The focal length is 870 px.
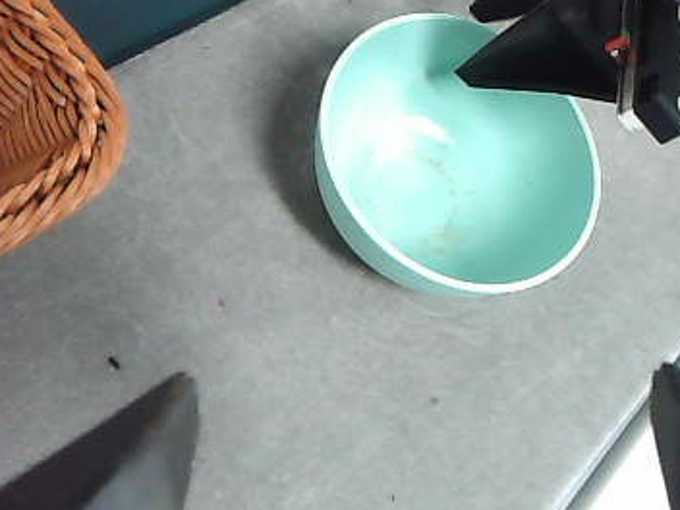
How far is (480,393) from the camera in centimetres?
36.3

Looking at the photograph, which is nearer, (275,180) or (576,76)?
(576,76)

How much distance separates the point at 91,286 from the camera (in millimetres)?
329

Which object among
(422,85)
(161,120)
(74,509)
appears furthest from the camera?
(422,85)

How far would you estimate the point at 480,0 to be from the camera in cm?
38.5

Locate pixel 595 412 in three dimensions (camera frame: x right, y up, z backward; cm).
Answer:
(11.0, -6.8, -37.6)

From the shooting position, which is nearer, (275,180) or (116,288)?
(116,288)

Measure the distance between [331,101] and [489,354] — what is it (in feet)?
0.413

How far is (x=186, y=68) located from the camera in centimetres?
37.1

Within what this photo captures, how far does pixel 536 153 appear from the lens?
1.230 feet

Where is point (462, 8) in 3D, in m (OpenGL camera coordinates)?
(0.062, 0.125, -0.433)

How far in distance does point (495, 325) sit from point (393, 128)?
10.0cm

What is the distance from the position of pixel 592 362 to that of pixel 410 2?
0.193 meters

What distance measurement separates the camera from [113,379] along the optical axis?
32.1cm

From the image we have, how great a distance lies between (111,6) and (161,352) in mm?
145

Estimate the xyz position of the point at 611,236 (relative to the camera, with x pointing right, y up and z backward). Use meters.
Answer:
(0.130, 0.008, -0.413)

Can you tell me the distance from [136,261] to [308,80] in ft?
0.371

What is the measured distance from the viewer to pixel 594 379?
1.252 feet

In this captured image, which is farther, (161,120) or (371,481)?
(161,120)

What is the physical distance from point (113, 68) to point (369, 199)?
0.386 feet

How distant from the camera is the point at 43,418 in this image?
0.310 m

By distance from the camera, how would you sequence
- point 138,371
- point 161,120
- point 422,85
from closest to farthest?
1. point 138,371
2. point 161,120
3. point 422,85

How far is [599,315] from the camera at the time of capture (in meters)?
0.394
